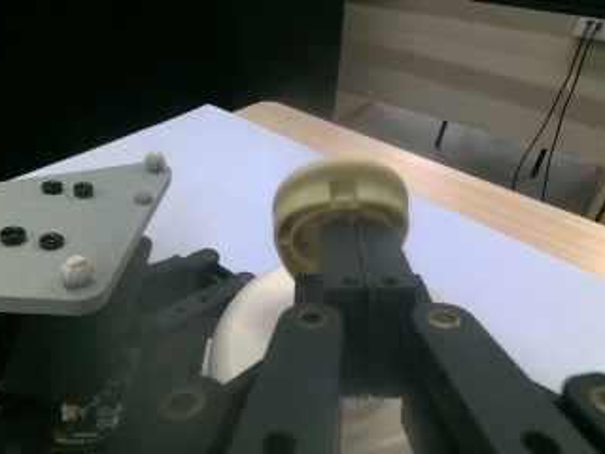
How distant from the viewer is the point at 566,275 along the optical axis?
293mm

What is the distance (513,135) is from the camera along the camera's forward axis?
1.331 m

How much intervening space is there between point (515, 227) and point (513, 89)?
3.554ft

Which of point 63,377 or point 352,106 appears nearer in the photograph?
point 63,377

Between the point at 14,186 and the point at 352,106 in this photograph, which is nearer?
the point at 14,186

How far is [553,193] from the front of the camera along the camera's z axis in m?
1.421

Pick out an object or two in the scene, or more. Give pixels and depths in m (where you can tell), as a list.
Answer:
- yellow arched carry handle (341,199)
- pot (246,328): 0.128 m

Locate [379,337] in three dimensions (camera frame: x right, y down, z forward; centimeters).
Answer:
(1.4, 2.1, 7.7)

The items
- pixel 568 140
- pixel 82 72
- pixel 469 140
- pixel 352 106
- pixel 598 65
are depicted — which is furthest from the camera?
pixel 352 106

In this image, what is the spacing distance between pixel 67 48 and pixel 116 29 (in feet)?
0.298

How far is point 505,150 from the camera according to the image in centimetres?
161.7

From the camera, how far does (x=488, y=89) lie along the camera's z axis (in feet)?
4.275

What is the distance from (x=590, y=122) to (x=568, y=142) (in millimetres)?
89

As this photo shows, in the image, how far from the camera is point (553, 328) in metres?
0.257

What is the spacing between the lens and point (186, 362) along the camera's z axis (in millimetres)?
174

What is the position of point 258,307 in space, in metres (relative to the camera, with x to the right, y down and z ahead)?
(-0.014, 0.025, 0.127)

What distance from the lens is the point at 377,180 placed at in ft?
0.333

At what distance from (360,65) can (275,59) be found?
65.1 cm
